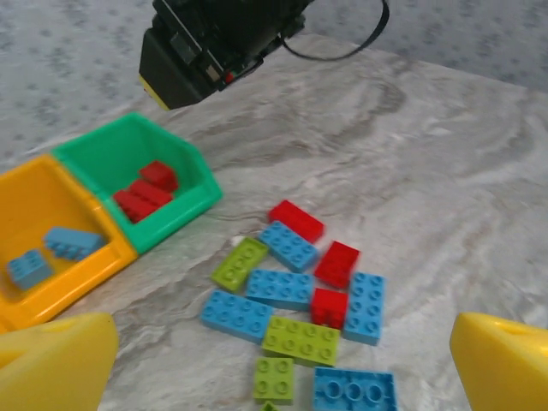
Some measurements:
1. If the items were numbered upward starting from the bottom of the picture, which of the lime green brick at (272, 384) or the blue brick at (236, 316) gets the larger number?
The blue brick.
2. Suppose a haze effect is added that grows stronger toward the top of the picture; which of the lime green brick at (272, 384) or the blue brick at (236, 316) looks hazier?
The blue brick.
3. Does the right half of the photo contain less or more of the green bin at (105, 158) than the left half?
Less.
